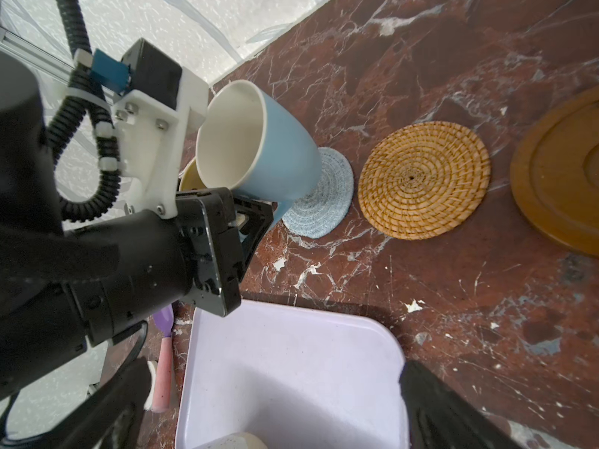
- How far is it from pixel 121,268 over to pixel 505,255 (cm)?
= 25.1
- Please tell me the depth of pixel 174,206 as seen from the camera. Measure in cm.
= 14.0
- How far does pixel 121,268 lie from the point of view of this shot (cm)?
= 11.4
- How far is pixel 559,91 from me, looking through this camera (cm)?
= 21.0
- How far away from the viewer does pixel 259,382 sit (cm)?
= 29.7
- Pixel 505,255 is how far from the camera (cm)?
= 20.3
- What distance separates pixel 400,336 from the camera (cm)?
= 22.8
